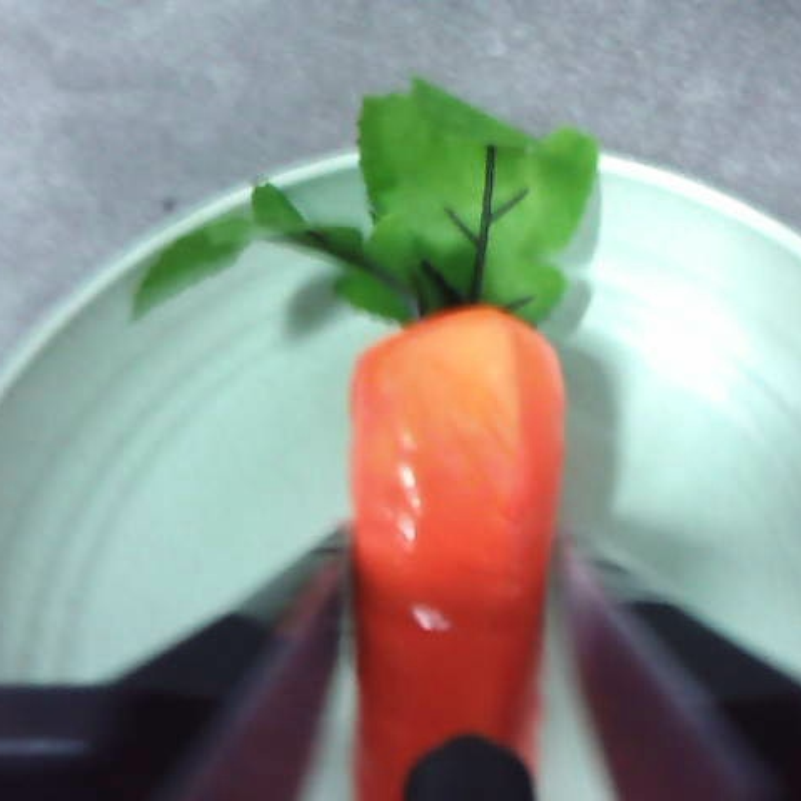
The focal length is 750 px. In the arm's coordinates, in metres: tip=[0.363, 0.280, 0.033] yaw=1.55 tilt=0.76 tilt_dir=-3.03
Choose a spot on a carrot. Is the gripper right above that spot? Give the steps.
Carrot: at (453, 484)
Spot straight below the gripper: (456, 543)
Error right in the picture ≈ 0.002 m
Error up in the picture ≈ 0.005 m
Picture right, in the arm's axes = (cos(yaw), sin(yaw)) = (cos(1.55), sin(1.55)) = (0.021, 1.000)
Picture up, in the arm's axes = (-sin(yaw), cos(yaw)) = (-1.000, 0.021)
Move = error right · picture right + error up · picture up = 0.002 · (0.021, 1.000) + 0.005 · (-1.000, 0.021) = (-0.005, 0.002) m
New position = tip + move = (0.363, 0.280) + (-0.005, 0.002) = (0.358, 0.282) m
Distance to move = √((-0.005)² + 0.002²) = 0.005 m
Lined up (within 0.02 m)? 0.005 < 0.02, so yes
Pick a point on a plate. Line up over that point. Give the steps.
Plate: at (745, 419)
Spot straight below the gripper: (456, 543)
Error right in the picture ≈ 0.055 m
Error up in the picture ≈ 0.026 m
Picture right, in the arm's axes = (cos(yaw), sin(yaw)) = (cos(1.55), sin(1.55)) = (0.021, 1.000)
Picture up, in the arm's axes = (-sin(yaw), cos(yaw)) = (-1.000, 0.021)
Move = error right · picture right + error up · picture up = 0.055 · (0.021, 1.000) + 0.026 · (-1.000, 0.021) = (-0.025, 0.056) m
New position = tip + move = (0.363, 0.280) + (-0.025, 0.056) = (0.338, 0.336) m
Distance to move = √((-0.025)² + 0.056²) = 0.061 m
Lined up to begin with (within 0.02 m)? 0.061 ≥ 0.02, so no
